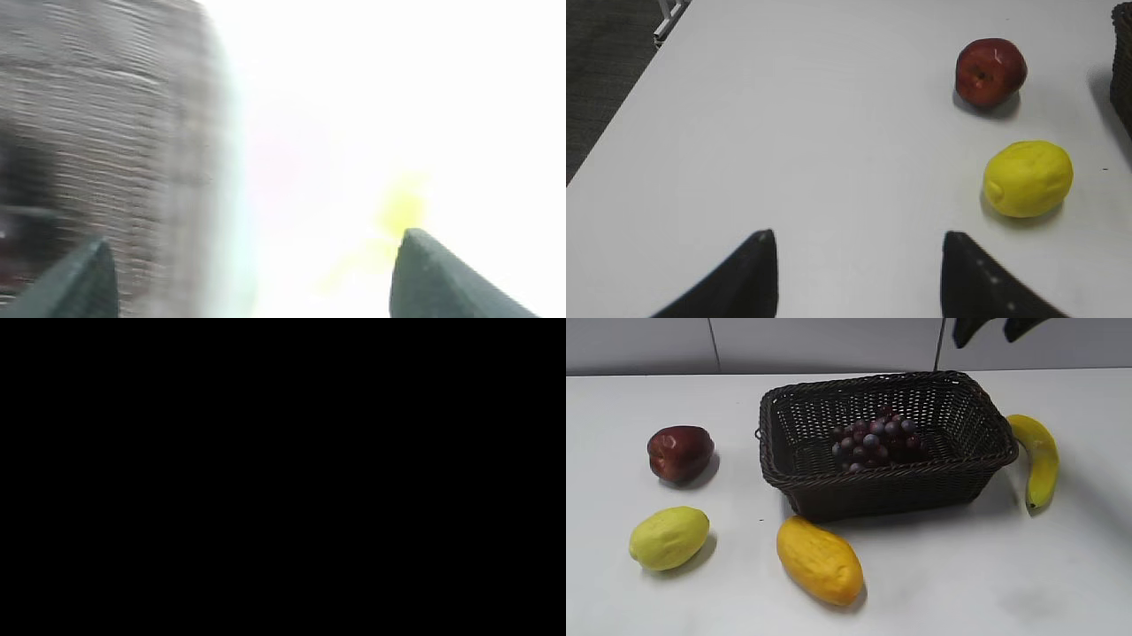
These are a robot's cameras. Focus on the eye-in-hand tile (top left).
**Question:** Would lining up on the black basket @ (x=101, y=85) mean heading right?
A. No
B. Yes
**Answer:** A

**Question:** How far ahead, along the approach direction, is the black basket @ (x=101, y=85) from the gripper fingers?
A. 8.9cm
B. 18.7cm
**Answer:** B

